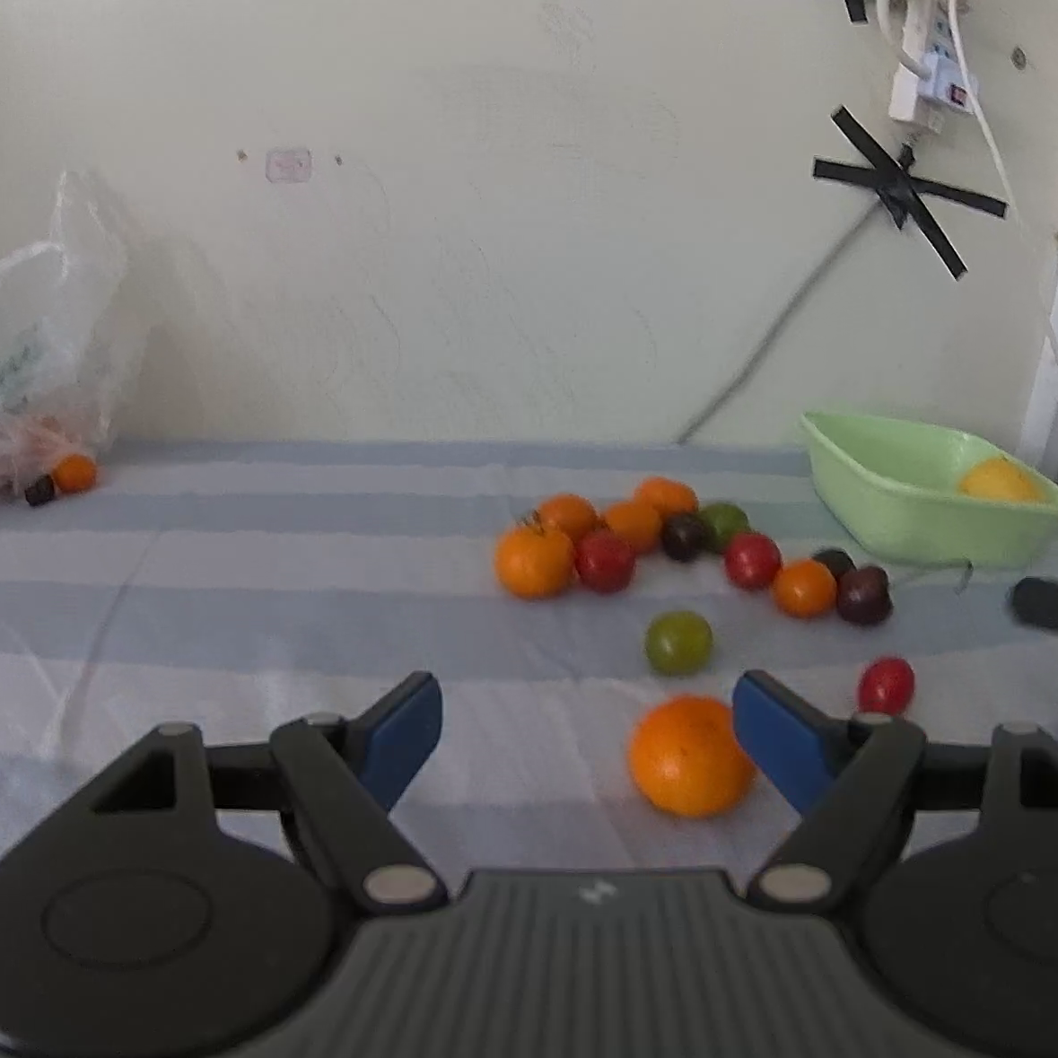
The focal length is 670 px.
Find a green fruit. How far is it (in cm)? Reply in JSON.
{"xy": [678, 642], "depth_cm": 25.9}
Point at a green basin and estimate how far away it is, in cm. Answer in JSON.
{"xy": [931, 500], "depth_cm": 34.0}
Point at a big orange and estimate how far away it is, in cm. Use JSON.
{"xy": [690, 755], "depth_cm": 19.3}
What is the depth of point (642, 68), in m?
0.414
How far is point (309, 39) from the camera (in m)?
0.352
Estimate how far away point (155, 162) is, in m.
0.363
